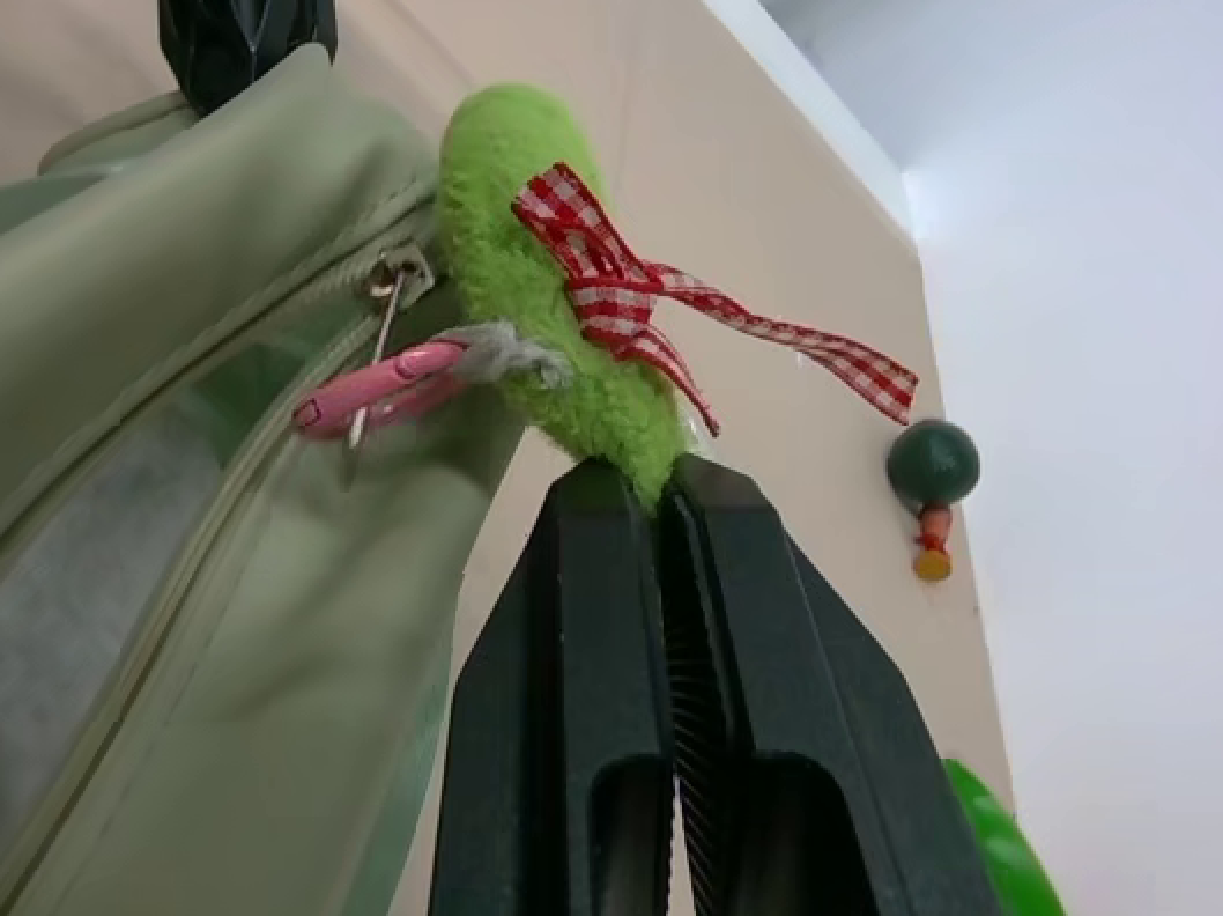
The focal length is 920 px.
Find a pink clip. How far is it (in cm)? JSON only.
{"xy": [403, 387], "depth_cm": 10.5}
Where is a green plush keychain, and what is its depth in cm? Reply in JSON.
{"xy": [542, 262], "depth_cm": 10.2}
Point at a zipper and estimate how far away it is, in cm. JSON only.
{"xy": [396, 262], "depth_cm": 11.7}
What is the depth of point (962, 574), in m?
0.614
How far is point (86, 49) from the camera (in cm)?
28.1
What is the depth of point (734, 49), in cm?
70.9
